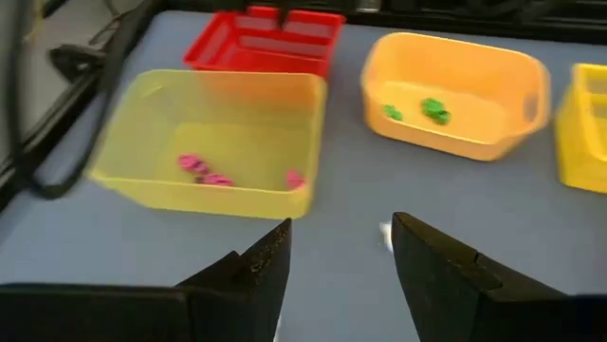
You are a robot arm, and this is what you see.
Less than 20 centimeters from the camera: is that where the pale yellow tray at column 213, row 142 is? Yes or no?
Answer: No
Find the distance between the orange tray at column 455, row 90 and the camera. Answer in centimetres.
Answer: Looks like 33.8 centimeters.
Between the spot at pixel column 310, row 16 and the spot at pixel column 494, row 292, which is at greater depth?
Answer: The spot at pixel column 310, row 16 sits farther back.
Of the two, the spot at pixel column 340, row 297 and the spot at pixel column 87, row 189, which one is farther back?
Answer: The spot at pixel column 87, row 189.
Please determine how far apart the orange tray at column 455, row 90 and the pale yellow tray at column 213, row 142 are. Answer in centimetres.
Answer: Estimated: 27.2 centimeters.
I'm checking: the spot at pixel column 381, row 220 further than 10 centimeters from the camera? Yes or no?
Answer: Yes
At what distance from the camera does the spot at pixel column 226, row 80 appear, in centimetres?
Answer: About 30.0 centimeters from the camera.
